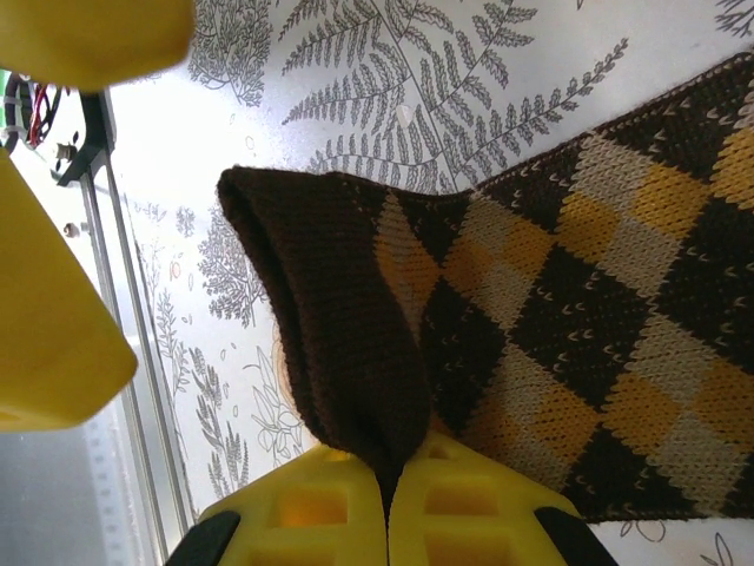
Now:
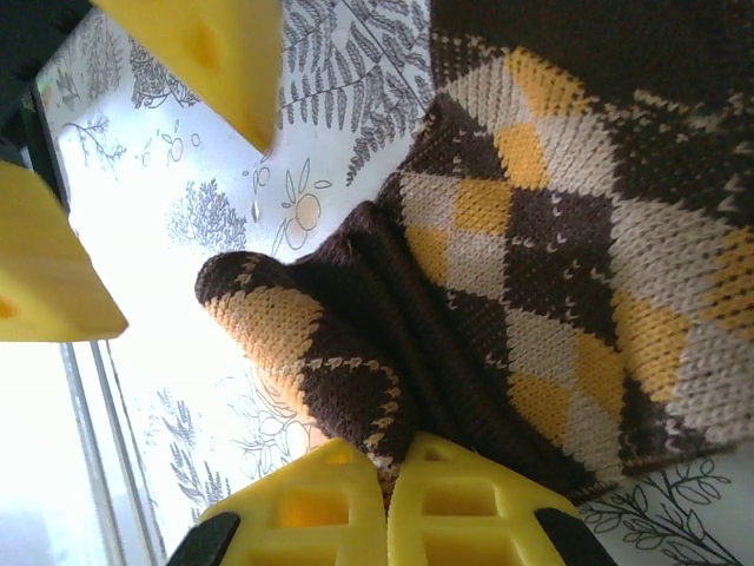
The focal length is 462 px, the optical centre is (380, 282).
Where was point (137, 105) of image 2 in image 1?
[193, 77]
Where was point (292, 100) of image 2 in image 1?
[349, 152]
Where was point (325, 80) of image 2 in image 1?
[383, 149]
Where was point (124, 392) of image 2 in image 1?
[159, 337]
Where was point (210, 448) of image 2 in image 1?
[233, 414]
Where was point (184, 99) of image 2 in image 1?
[242, 96]
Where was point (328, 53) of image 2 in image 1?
[390, 124]
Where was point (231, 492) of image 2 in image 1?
[247, 453]
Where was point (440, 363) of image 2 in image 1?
moved
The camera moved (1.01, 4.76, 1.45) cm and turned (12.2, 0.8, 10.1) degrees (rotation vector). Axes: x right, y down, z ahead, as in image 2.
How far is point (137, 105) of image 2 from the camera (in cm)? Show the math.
In image 1: (193, 77)
Lens distortion: small
With the camera's turn undone = (193, 77) rotated by (-12.2, -0.8, -10.1) degrees = (174, 218)
Disparity in y = 218 - 105 = 113 px
Pixels from centre = 218 - 282 = -64 px
Depth = (focal length × move down - pixels from centre × move ahead) / disparity = (462 × 4.76 - (-64) × 1.45) / 113 = (2199.12 - (-92.8)) / 113 = 2291.92 / 113 = 20.3 cm
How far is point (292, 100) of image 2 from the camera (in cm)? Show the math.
In image 1: (349, 152)
Lens distortion: small
With the camera's turn undone = (349, 152) rotated by (-12.2, -0.8, -10.1) degrees = (331, 261)
Disparity in y = 261 - 100 = 161 px
Pixels from centre = 261 - 282 = -21 px
Depth = (focal length × move down - pixels from centre × move ahead) / disparity = (462 × 4.76 - (-21) × 1.45) / 161 = (2199.12 - (-30.45)) / 161 = 2229.57 / 161 = 13.8 cm
